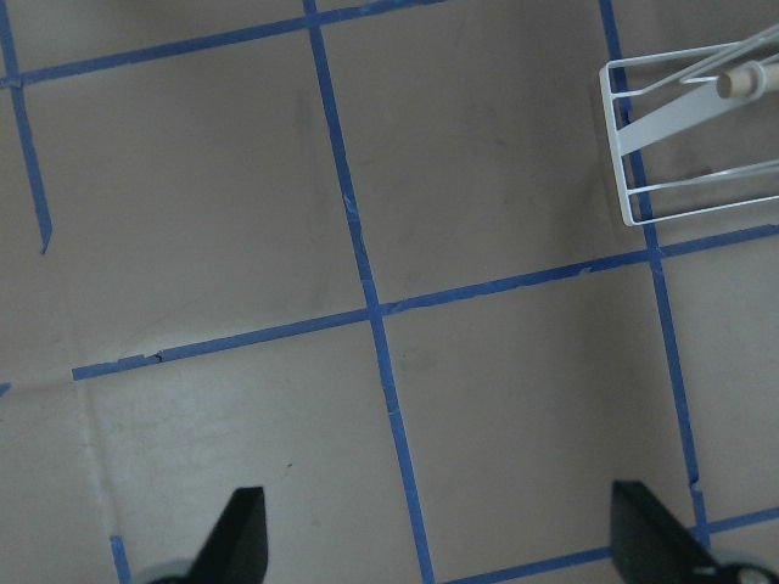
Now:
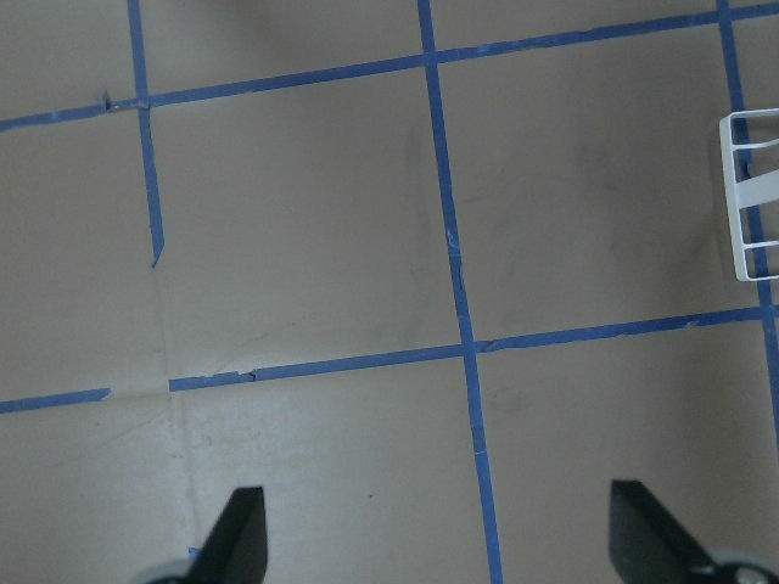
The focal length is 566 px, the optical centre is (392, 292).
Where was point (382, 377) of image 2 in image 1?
[291, 347]
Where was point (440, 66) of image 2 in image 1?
[322, 27]
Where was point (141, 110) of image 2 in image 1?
[14, 89]
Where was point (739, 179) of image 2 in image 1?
[620, 126]
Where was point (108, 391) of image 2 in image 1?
[9, 386]
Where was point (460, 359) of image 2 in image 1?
[367, 323]
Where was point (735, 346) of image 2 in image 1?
[627, 288]
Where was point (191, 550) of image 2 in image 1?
[112, 537]
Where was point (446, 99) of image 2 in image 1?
[332, 62]
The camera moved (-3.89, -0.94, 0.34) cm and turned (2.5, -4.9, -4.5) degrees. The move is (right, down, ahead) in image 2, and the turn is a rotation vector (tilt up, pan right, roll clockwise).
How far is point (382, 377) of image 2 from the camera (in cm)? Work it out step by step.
Match in image 1: (291, 347)
Lens distortion: small
With the camera's turn undone = (291, 347) rotated by (-2.5, 4.9, 4.5) degrees = (335, 365)
Parallax in x = 335 - 382 = -47 px
Pixels from centre = 335 - 392 = -57 px
Depth = (focal length * move right - pixels from centre * move ahead) / parallax = (566 * (-3.89) - (-57) * 0.34) / (-47) = (-2201.74 - (-19.38)) / (-47) = -2182.36 / (-47) = 46.4 cm
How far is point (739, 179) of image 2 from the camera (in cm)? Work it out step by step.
Match in image 1: (620, 126)
Lens distortion: small
With the camera's turn undone = (620, 126) rotated by (-2.5, 4.9, 4.5) degrees = (687, 167)
Parallax in x = 687 - 739 = -52 px
Pixels from centre = 687 - 392 = 295 px
Depth = (focal length * move right - pixels from centre * move ahead) / parallax = (566 * (-3.89) - 295 * 0.34) / (-52) = (-2201.74 - 100.3) / (-52) = -2302.04 / (-52) = 44.3 cm
